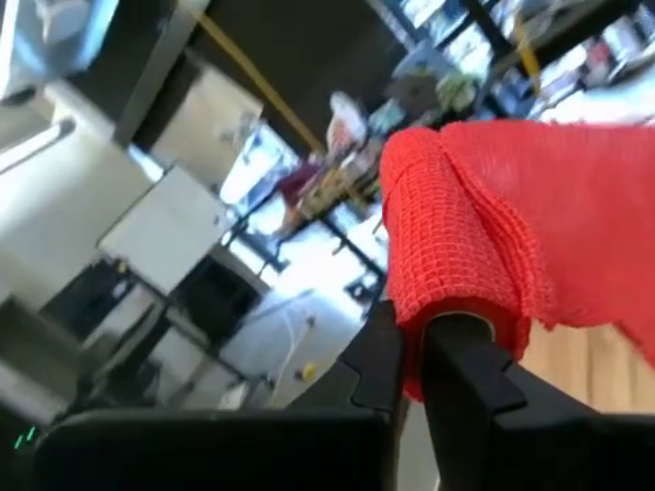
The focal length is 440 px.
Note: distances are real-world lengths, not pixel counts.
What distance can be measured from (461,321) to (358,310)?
11.028ft

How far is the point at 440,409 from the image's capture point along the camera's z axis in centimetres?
8.0

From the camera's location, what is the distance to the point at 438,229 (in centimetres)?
10.5

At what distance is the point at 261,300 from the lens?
5456mm

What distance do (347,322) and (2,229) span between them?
3.053m

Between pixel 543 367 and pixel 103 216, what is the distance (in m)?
4.649

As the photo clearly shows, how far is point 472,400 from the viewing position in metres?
0.062

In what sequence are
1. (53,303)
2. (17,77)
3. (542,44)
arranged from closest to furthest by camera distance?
(542,44) < (53,303) < (17,77)

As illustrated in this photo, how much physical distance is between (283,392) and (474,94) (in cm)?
248.4

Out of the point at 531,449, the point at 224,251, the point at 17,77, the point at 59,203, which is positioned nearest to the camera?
the point at 531,449

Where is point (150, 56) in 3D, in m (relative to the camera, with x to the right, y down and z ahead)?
(-1.580, -1.701, 4.105)

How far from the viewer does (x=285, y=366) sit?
366.0 centimetres

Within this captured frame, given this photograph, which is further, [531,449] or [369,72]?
[369,72]

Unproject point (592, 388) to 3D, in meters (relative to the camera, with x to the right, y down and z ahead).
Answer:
(0.286, 0.154, 0.448)

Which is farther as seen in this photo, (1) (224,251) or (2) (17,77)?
(1) (224,251)

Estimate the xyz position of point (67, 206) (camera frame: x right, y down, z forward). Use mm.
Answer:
(-2398, -360, 4278)

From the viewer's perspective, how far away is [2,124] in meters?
3.953

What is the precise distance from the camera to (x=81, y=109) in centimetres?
464.7

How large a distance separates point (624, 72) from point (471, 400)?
143.86 inches

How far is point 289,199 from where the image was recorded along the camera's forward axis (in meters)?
2.873

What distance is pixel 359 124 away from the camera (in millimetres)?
3571

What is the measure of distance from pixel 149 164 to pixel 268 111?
59.47 inches

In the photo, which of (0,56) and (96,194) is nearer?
(0,56)
